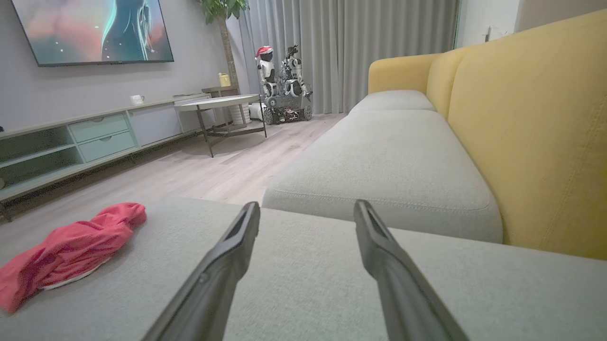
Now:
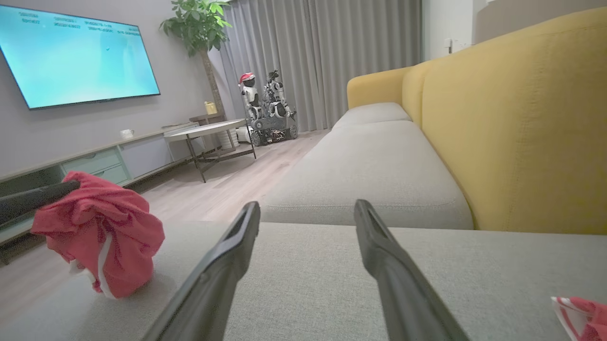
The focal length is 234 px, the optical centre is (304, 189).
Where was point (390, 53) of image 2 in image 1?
[419, 38]
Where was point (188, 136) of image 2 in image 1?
[198, 107]
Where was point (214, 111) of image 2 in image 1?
[228, 83]
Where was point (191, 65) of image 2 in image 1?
[208, 33]
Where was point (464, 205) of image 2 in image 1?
[495, 213]
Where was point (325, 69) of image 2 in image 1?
[347, 48]
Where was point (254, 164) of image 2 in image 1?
[264, 143]
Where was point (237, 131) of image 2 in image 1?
[249, 107]
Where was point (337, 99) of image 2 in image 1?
[357, 82]
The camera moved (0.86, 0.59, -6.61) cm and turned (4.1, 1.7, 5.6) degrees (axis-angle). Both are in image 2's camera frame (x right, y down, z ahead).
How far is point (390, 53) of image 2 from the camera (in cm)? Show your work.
Same point in image 1: (419, 38)
Lens distortion: small
With the camera's turn undone = (419, 38) rotated by (-4.1, -1.7, -5.6) degrees = (392, 53)
Shift in x = 392 - 390 = 2 px, too small to triangulate
Depth by eye ≈ 310.4 cm
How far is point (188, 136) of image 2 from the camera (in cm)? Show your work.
Same point in image 1: (198, 107)
Lens distortion: small
With the camera's turn undone = (198, 107) rotated by (-4.1, -1.7, -5.6) degrees = (185, 135)
Shift in x = 185 - 188 = -3 px, too small to triangulate
Depth by eye ≈ 201.1 cm
